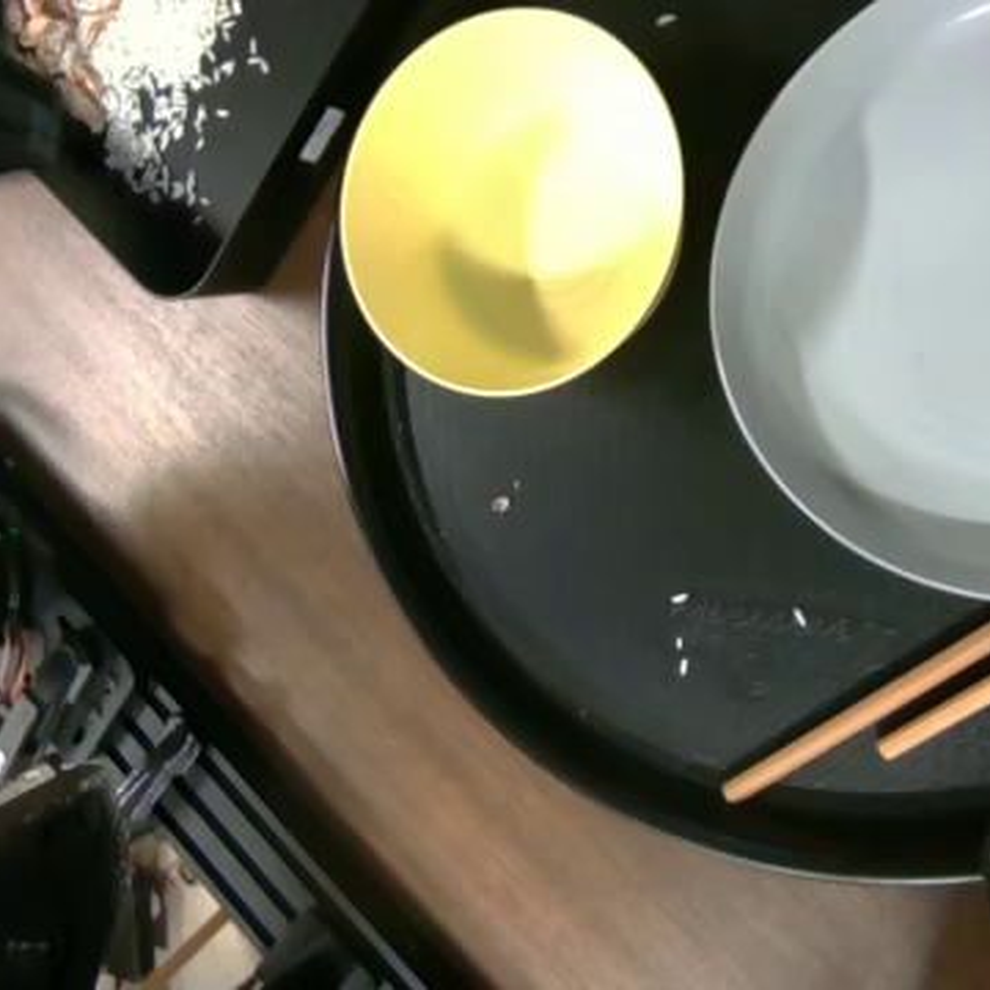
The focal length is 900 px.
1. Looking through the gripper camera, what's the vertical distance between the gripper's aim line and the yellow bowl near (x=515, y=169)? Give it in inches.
1.7 up
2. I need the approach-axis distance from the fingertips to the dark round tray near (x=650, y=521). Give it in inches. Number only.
8.5
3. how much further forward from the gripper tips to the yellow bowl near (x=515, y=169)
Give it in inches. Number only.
10.9
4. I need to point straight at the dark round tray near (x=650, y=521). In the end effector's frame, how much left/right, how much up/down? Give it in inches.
1.5 to the right and 2.8 down
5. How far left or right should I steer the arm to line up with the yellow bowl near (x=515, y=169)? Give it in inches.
0.5 to the left
